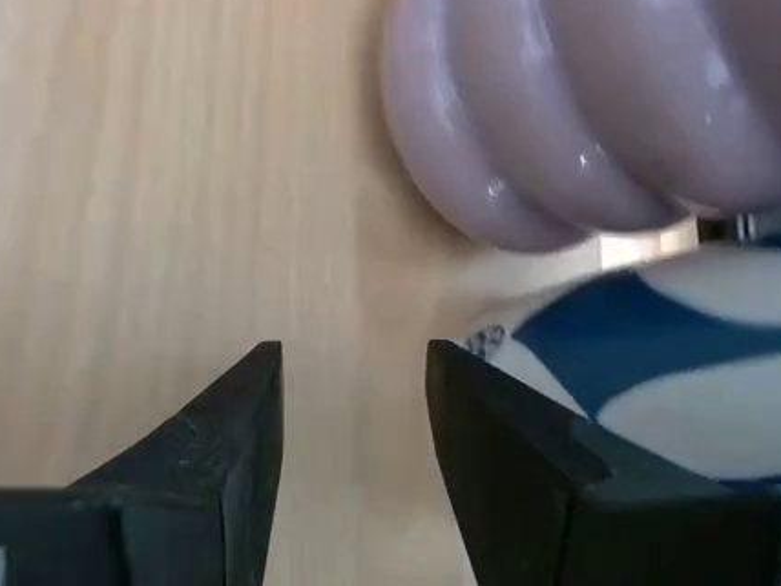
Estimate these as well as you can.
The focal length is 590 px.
Left or right of the claw is the purple mug at pixel [584, 95]?

right

Measured only along the gripper's pointing direction, how far away from the fingertips is the purple mug at pixel [584, 95]? No need to be exact.

21 millimetres

you need to point at the purple mug at pixel [584, 95] - up or down in your camera picture?

up

